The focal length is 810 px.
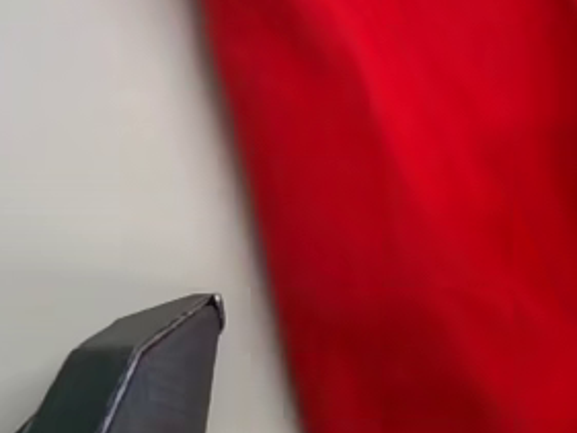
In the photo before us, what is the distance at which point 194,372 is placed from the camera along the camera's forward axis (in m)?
0.088

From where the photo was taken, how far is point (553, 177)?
139 mm

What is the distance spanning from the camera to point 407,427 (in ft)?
0.340

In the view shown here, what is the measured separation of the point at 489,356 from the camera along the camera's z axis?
10.9 centimetres

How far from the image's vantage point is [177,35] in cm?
13.4

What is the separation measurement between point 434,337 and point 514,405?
0.014m

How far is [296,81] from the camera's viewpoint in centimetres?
12.0

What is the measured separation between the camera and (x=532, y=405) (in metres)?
0.107

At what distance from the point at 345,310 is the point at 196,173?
0.105 ft

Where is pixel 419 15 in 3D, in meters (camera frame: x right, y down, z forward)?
(0.024, -0.036, 0.144)

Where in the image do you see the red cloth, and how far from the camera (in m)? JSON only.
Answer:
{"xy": [549, 175], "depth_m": 0.139}

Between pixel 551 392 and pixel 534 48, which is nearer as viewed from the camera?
pixel 551 392

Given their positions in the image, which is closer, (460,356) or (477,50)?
(460,356)

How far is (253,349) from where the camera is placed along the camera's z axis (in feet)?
0.358

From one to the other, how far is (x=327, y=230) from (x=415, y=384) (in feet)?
0.079

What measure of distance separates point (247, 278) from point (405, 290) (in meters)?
0.022

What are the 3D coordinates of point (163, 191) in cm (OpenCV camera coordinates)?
(-1.8, -0.3, 12.1)
